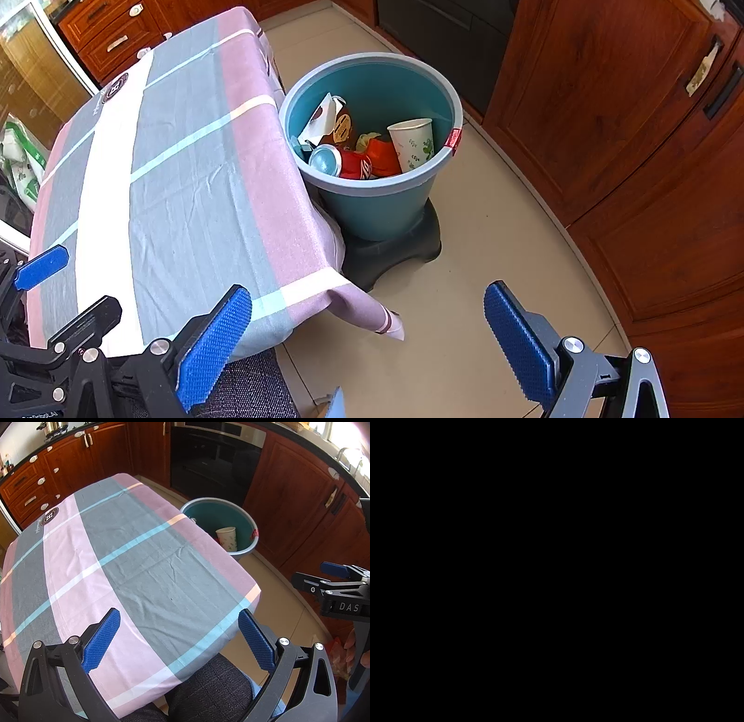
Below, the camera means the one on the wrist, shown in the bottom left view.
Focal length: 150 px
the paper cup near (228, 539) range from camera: 46.0 centimeters
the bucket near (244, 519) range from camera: 42.2 centimeters
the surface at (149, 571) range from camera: 23.3 centimeters
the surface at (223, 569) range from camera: 24.4 centimeters
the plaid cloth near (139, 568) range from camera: 23.5 centimeters
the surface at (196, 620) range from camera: 20.1 centimeters
